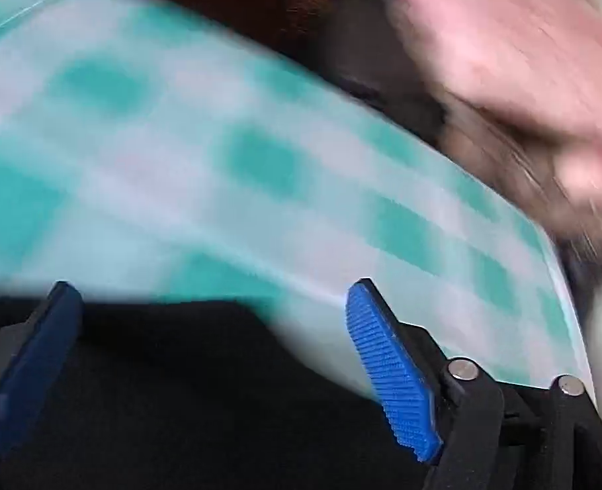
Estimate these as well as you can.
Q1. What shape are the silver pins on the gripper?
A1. Round, like small discs

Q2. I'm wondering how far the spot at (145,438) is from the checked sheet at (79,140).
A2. 0.153 metres

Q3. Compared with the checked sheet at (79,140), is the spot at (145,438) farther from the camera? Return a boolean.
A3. false

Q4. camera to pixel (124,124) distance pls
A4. 0.211 metres

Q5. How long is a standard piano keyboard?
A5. A standard 88-key piano keyboard is roughly 1.2 metres long.

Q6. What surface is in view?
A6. A surface with a green and white checked pattern, partly covered by something black.

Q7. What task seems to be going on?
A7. The gripper seems to be reaching toward or handling a black item, perhaps cloth, but the exact task isn't clear.

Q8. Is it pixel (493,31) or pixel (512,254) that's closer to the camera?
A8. pixel (512,254)

